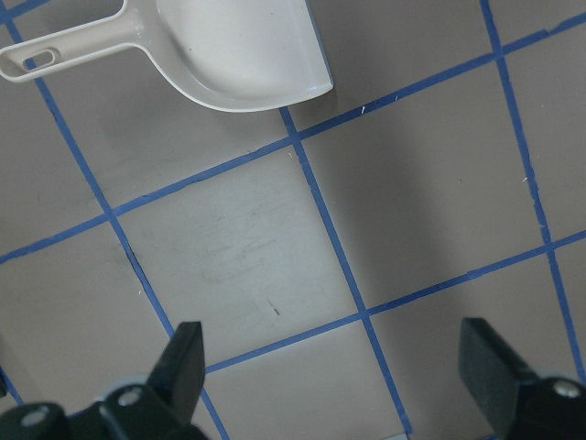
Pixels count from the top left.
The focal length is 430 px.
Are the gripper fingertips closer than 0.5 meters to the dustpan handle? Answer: Yes
